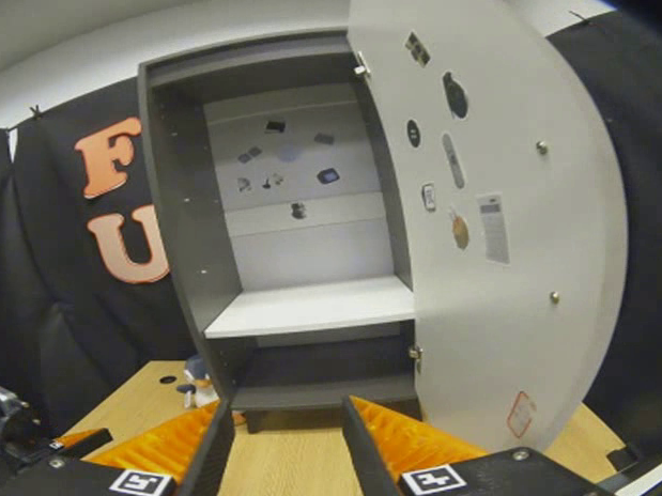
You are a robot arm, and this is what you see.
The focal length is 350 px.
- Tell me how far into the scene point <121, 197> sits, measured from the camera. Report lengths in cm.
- 98.8 cm
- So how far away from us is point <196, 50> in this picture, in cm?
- 47.1 cm
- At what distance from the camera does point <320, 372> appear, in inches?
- 29.4 in
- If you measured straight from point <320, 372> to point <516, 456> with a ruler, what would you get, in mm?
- 726 mm
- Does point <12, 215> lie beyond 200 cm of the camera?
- Nope
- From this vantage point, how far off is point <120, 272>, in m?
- 1.015 m
